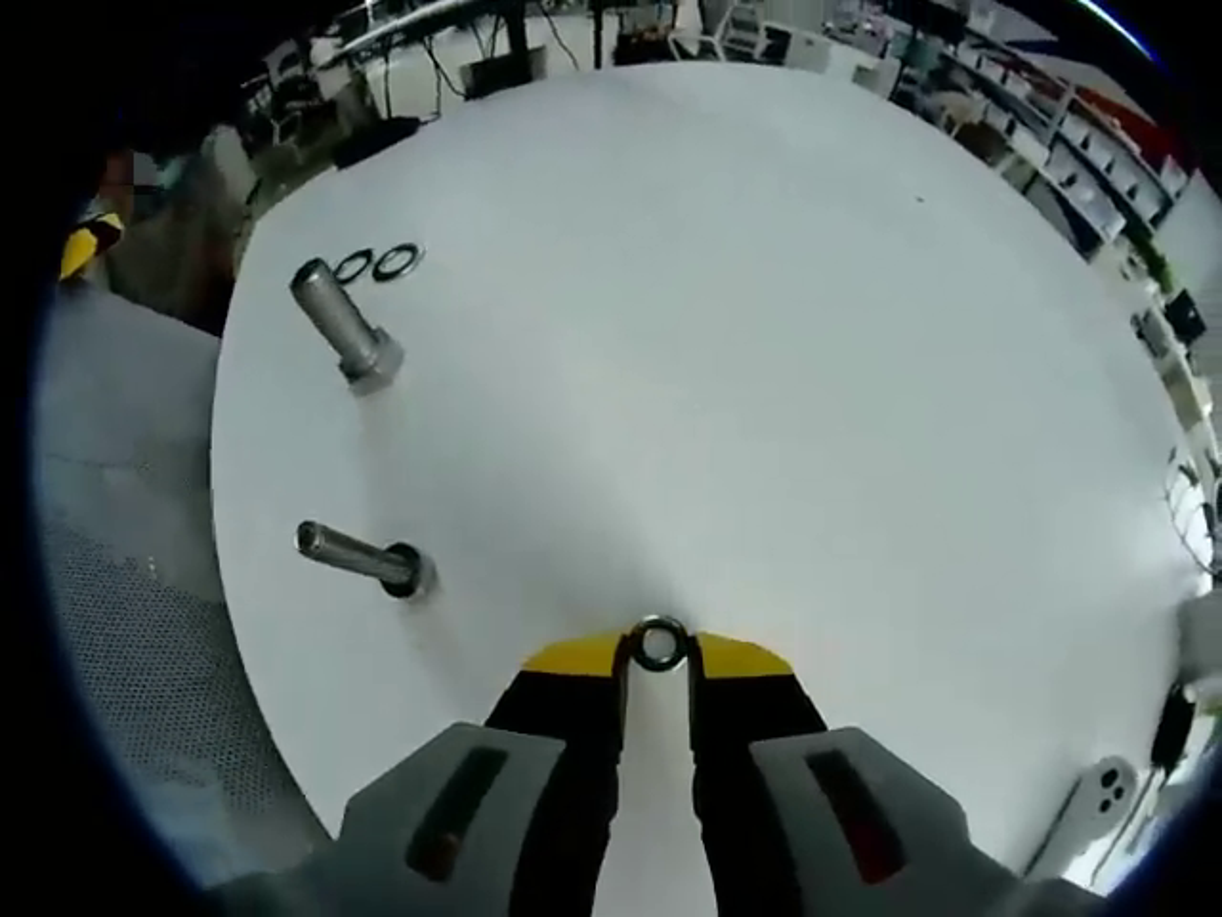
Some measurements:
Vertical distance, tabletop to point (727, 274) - 0.0 inches
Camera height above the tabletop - 5.5 inches
